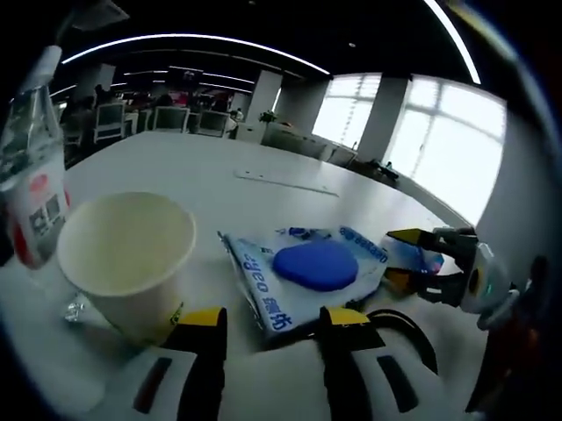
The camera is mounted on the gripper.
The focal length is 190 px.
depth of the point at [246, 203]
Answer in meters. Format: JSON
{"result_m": 0.310}
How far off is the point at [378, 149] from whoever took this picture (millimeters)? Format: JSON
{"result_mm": 2535}
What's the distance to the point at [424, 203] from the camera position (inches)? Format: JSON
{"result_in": 70.8}
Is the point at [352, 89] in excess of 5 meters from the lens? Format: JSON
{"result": false}
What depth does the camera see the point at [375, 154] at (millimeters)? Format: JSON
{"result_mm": 2604}
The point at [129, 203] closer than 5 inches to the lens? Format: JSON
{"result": true}
